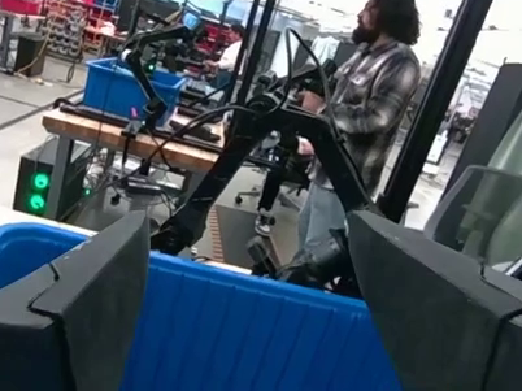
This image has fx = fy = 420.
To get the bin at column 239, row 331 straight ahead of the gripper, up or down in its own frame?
You'd move down.
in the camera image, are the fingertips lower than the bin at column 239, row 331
No.
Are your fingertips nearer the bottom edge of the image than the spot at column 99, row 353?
No.
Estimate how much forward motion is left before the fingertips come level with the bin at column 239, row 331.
About 31.4 centimetres along the axis.
